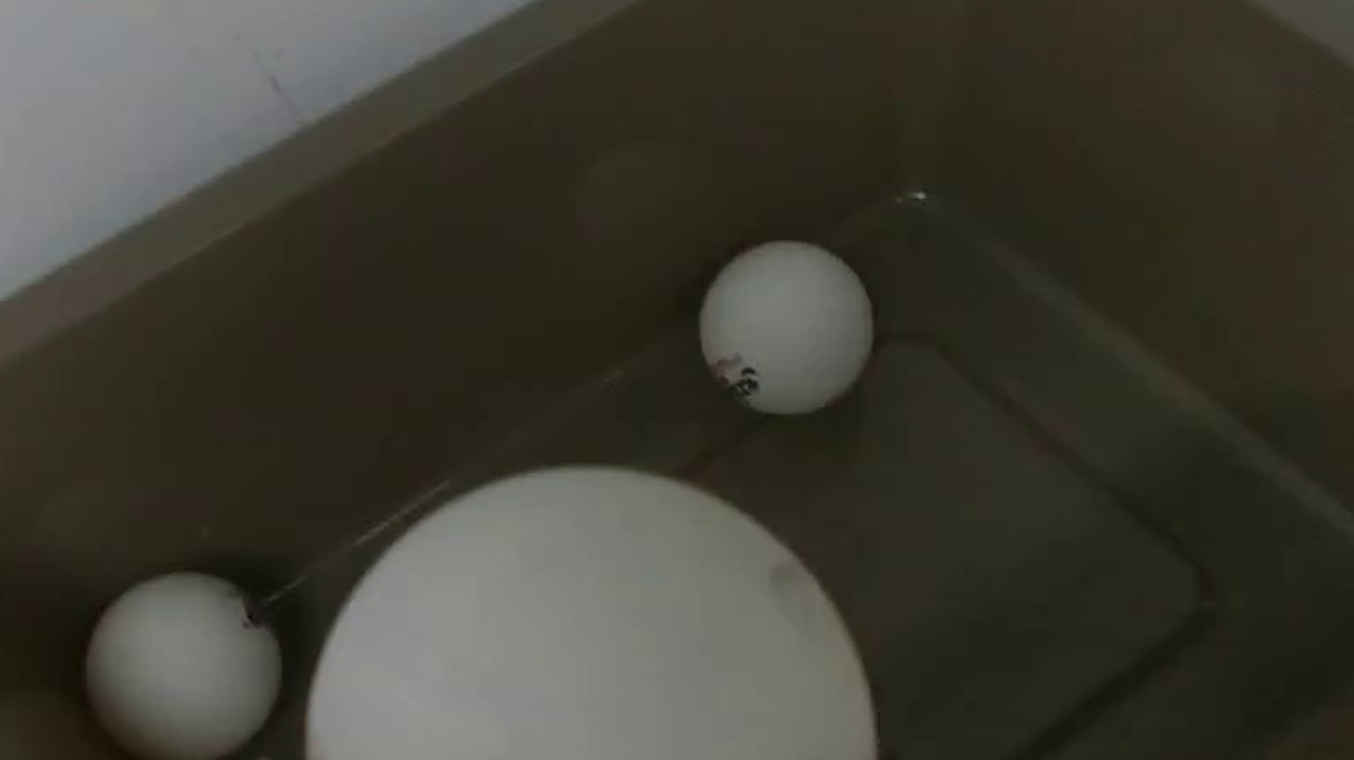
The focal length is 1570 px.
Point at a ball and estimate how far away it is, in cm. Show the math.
Pixel: (790, 305)
Endpoints: (700, 327), (872, 327)
Apparent size = 872 − 700 = 172 px
Physical size ≈ 3.9 cm
Depth = focal length × physical size ÷ apparent size = 1570 × 3.9 ÷ 172 = 35.6 cm
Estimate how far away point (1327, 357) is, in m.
0.341
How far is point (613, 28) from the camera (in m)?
0.326
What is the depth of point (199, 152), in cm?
32.6
